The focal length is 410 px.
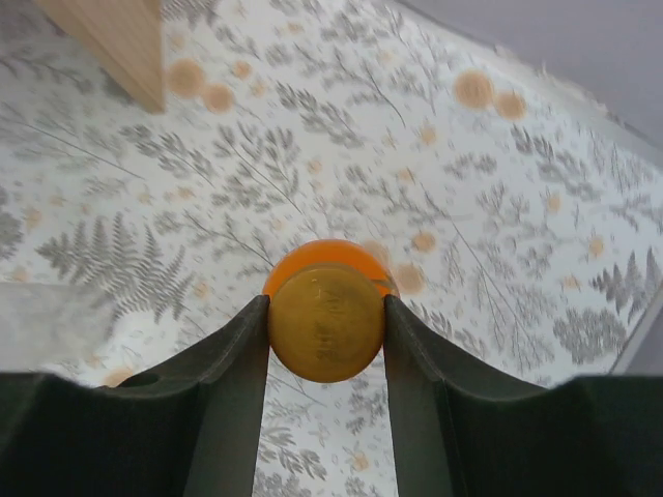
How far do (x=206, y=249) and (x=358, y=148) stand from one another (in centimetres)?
17.8

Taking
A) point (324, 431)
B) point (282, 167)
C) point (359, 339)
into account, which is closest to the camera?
point (359, 339)

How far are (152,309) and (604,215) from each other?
446 mm

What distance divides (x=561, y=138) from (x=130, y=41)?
16.10 inches

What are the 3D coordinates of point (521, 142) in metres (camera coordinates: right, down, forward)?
(0.188, -0.110, 0.400)

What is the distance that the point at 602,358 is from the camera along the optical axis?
0.379 m

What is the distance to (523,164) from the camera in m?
0.398

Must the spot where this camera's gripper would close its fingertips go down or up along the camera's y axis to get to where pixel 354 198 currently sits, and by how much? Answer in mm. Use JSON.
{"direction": "up", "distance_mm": 72}

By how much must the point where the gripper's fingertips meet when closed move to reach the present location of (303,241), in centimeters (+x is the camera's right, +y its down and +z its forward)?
(-2.6, -3.0, 24.4)

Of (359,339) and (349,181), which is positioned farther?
(349,181)

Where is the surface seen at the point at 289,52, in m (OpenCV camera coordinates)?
(-0.043, -0.204, 0.412)

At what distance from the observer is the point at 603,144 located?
400mm

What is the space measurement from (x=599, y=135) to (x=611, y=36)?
9.5 cm

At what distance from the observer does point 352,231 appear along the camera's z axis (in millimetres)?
393

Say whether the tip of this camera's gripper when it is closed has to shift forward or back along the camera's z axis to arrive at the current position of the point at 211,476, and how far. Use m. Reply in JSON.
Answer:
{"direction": "back", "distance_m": 0.074}

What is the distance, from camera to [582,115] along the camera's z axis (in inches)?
15.88

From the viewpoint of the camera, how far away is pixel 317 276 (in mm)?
141

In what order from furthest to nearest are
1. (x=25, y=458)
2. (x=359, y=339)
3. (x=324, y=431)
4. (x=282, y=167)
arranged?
1. (x=282, y=167)
2. (x=324, y=431)
3. (x=359, y=339)
4. (x=25, y=458)

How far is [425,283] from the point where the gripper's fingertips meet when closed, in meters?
0.255

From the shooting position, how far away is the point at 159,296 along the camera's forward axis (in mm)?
388

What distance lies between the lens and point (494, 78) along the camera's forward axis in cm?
40.7

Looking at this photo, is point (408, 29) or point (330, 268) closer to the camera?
point (330, 268)

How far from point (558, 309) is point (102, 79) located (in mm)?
507

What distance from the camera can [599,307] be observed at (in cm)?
38.4

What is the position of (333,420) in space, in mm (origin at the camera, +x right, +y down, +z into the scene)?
(1, 155, 376)

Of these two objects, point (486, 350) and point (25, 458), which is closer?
point (25, 458)

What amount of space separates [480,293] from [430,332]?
0.993 ft
